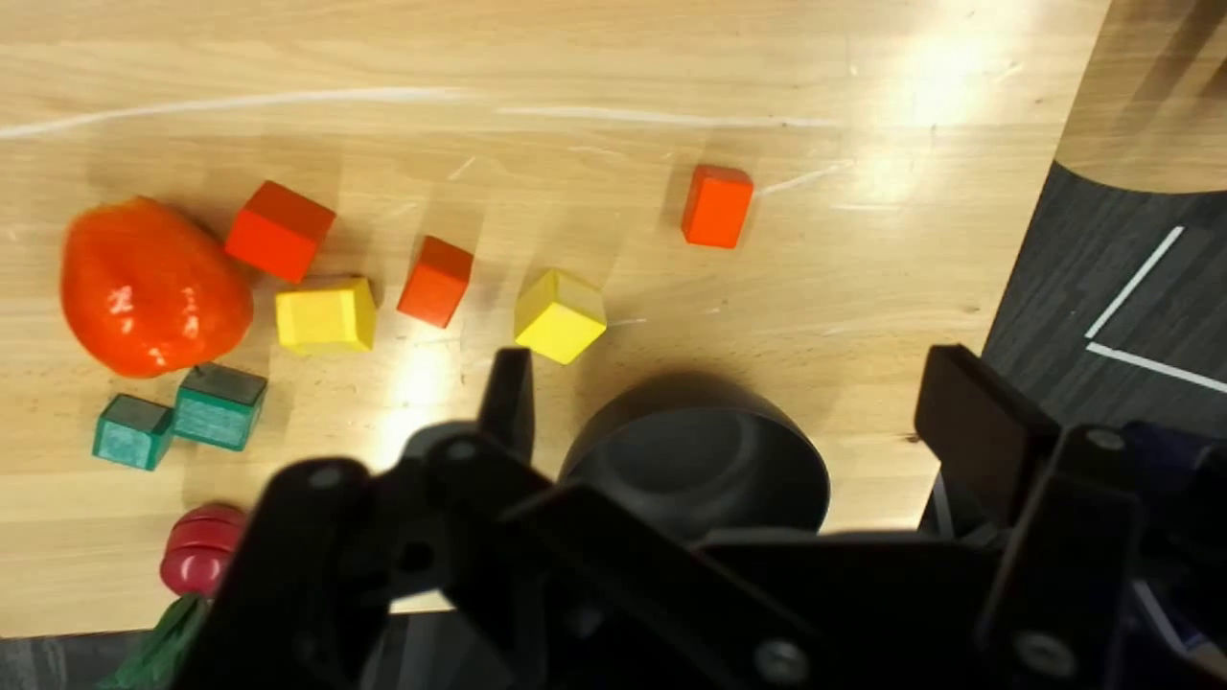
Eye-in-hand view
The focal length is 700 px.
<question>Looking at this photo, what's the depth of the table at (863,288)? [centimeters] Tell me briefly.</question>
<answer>The range from the camera to the table at (863,288) is 42.2 centimeters.</answer>
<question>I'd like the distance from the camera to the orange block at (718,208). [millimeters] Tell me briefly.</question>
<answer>The depth of the orange block at (718,208) is 362 millimeters.</answer>
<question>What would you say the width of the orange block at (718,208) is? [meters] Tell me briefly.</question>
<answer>The estimated width of the orange block at (718,208) is 0.033 meters.</answer>
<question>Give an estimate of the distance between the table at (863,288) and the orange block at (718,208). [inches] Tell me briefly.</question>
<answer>distance from the table at (863,288) to the orange block at (718,208) is roughly 4.7 inches</answer>
